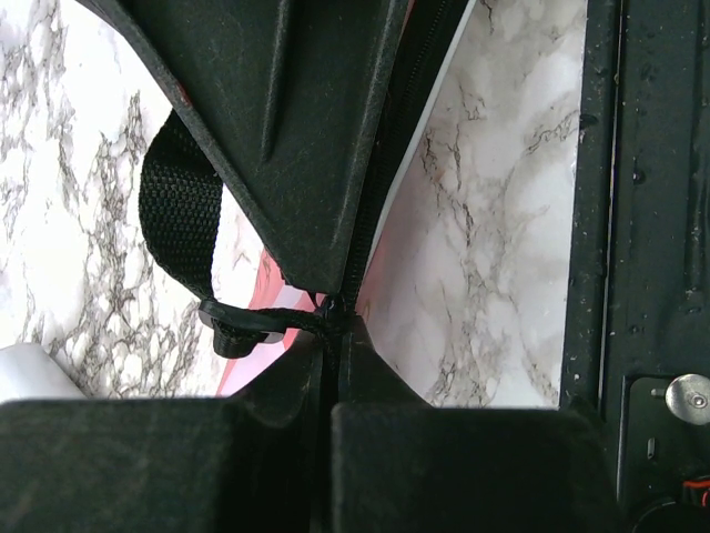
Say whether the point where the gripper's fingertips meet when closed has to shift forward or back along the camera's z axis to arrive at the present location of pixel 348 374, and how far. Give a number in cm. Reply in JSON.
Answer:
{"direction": "back", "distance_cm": 5.6}

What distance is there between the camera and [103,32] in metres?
0.418

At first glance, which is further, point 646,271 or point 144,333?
point 144,333

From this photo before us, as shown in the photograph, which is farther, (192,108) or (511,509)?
(192,108)

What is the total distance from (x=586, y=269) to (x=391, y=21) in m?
0.247

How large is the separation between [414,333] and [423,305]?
0.021 metres

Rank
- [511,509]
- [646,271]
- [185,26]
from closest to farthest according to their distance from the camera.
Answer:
[511,509], [185,26], [646,271]

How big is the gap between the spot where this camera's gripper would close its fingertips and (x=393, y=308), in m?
0.178

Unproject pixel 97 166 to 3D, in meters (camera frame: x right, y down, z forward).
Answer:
(-0.253, -0.102, 0.417)

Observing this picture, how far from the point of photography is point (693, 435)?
26.1 centimetres

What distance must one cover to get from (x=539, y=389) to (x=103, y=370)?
384 mm

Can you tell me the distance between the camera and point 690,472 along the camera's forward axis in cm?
26.0

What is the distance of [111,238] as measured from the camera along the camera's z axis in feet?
1.345

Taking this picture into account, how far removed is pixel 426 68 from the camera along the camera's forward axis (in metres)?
0.130

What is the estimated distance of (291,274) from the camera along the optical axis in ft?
0.351

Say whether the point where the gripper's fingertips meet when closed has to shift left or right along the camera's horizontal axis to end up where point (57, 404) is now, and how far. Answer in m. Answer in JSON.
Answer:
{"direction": "left", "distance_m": 0.018}

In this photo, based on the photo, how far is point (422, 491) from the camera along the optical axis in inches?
1.19

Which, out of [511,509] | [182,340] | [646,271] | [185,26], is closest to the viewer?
[511,509]

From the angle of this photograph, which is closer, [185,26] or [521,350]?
[185,26]

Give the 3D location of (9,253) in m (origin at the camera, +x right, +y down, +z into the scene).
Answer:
(-0.368, -0.019, 0.454)

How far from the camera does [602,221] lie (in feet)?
0.934

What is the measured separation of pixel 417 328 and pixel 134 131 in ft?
1.043

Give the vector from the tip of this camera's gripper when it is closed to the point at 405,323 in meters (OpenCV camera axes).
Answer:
(0.041, 0.019, 0.171)

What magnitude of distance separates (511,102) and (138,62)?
34.0 cm

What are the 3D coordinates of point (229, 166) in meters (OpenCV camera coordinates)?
(-0.029, -0.024, 0.097)

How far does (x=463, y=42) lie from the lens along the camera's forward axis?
1.021ft

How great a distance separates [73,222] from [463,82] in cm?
38.5
